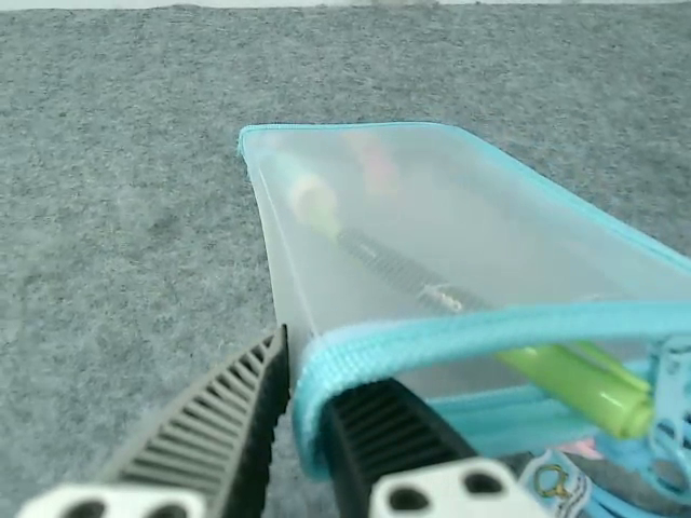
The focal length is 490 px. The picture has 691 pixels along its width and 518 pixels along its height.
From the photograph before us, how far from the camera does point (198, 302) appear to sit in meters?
0.227

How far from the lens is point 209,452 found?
84mm

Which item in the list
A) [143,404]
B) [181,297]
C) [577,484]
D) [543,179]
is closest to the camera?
[577,484]

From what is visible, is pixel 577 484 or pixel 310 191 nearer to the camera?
pixel 577 484

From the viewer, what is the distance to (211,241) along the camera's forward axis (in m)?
0.248

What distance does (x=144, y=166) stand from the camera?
0.279 meters

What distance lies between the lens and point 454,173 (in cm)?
26.2

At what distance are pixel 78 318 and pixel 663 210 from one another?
302mm

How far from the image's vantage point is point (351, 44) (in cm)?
35.5

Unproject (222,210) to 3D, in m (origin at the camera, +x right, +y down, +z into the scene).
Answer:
(-0.064, -0.027, 0.260)

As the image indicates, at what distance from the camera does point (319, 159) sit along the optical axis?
26.6 cm

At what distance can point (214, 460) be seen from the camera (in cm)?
8.2

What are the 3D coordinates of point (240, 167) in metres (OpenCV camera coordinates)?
(-0.059, -0.053, 0.280)

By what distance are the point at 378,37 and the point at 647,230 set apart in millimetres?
226

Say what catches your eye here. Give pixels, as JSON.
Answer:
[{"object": "green highlighter", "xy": [583, 379]}]

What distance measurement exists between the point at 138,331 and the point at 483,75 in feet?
0.897

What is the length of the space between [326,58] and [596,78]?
0.613ft

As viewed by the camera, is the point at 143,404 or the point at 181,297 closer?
the point at 143,404
